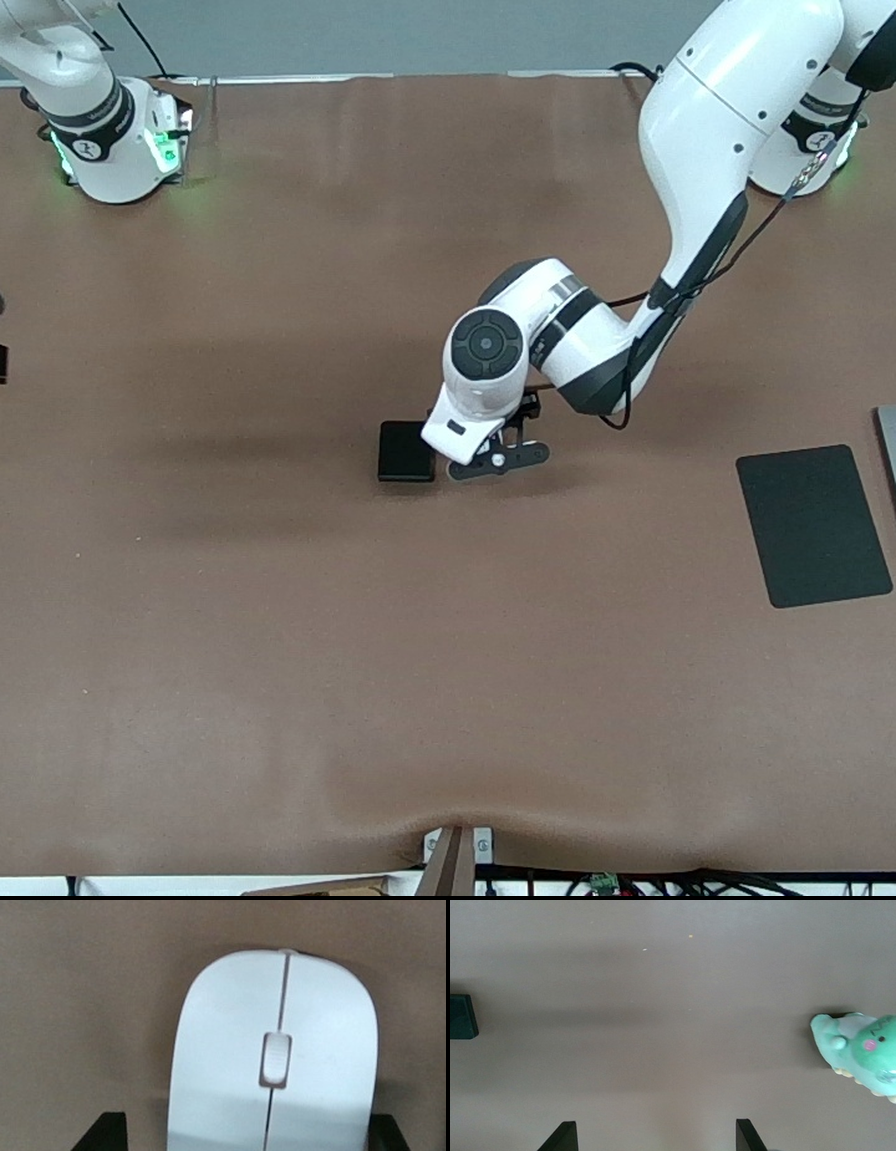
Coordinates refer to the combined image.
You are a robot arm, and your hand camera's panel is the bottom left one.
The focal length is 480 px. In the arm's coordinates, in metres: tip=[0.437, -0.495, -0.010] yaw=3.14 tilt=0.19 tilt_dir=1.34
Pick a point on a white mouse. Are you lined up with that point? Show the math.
White mouse: at (271, 1098)
Spot straight below the gripper: (247, 1149)
Gap right in the image ≈ 0.011 m
Gap up in the image ≈ 0.035 m
Image right, in the arm's axes = (cos(yaw), sin(yaw)) = (cos(3.14), sin(3.14)) = (-1.000, 0.002)
Image up, in the arm's axes = (-sin(yaw), cos(yaw)) = (-0.002, -1.000)
Move = gap right × image right + gap up × image up = 0.011 × (-1.000, 0.002) + 0.035 × (-0.002, -1.000) = (-0.011, -0.035) m
New position = tip + move = (0.437, -0.495) + (-0.011, -0.035) = (0.426, -0.530) m
Distance to move = √((-0.011)² + (-0.035)²) = 0.037 m
Lined up (within 0.02 m)? 0.037 ≥ 0.02, so no
